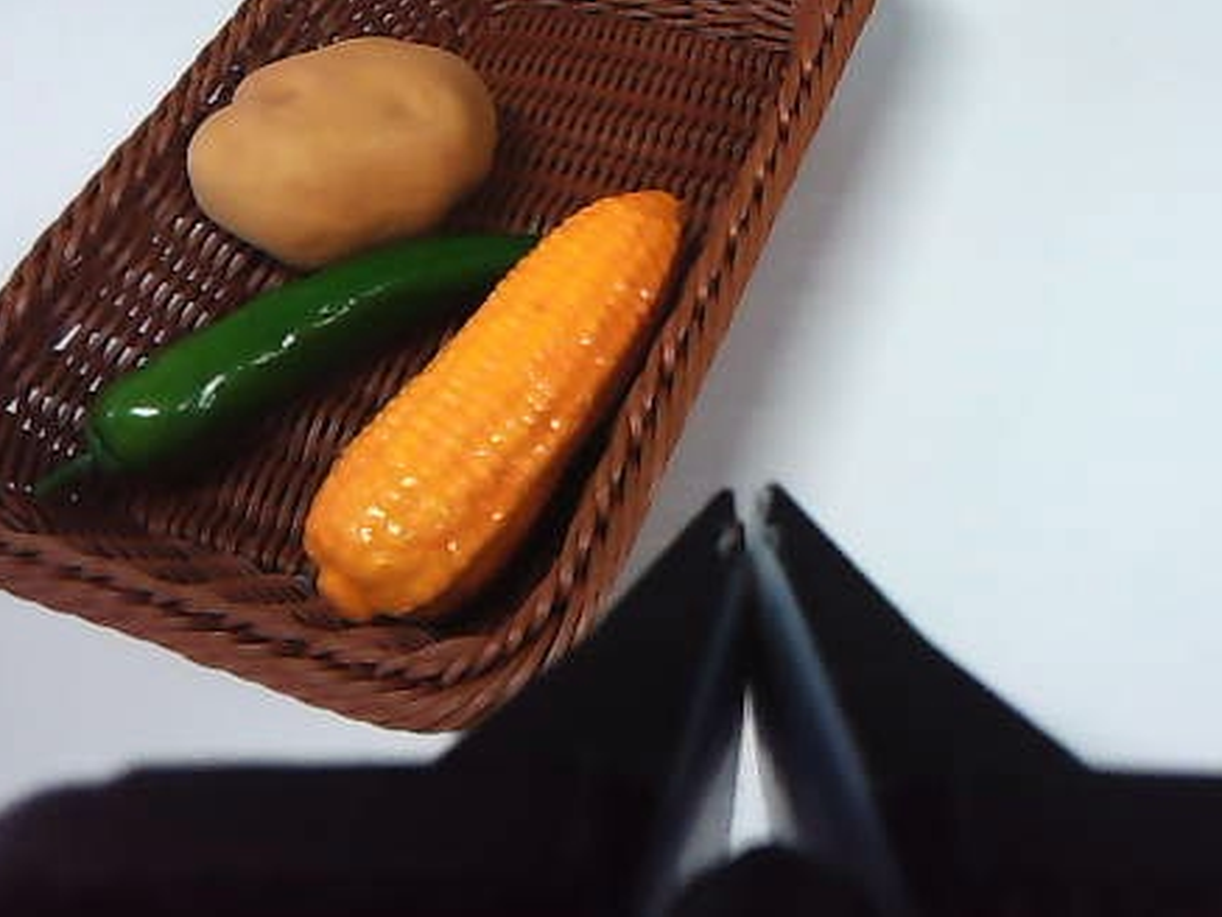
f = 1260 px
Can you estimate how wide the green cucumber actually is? Approximately 28 millimeters.
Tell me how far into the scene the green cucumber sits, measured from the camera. Approximately 349 millimeters.
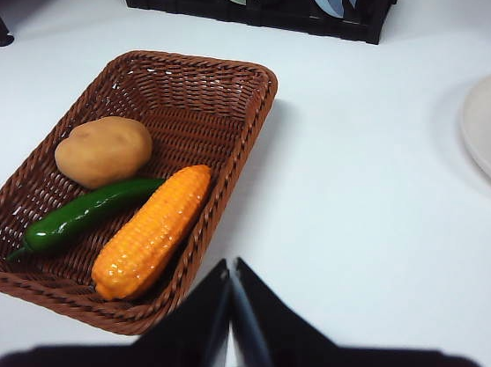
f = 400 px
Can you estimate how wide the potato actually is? Approximately 61 millimeters.
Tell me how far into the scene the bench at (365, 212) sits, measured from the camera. Approximately 378 millimeters.
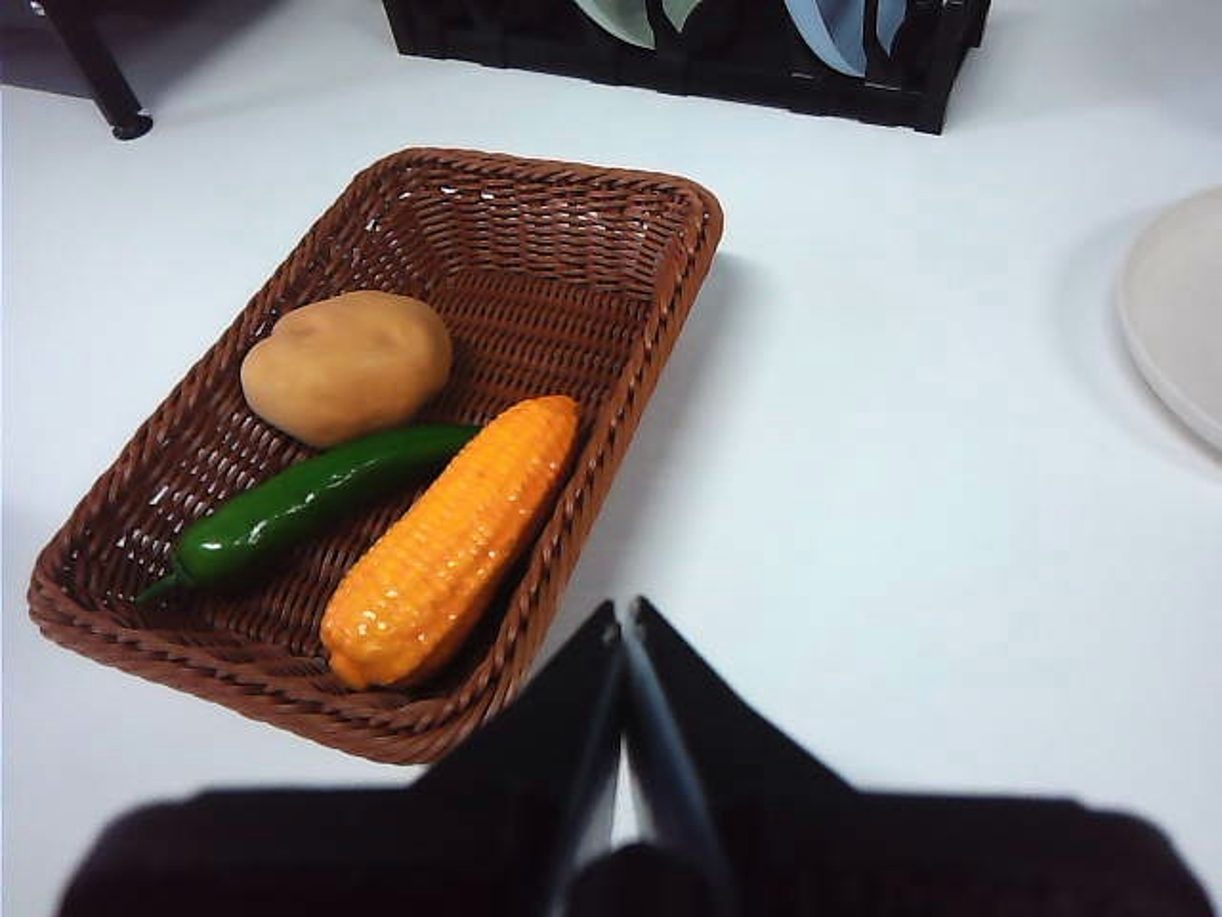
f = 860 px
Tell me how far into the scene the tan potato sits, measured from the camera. Approximately 358 millimeters.
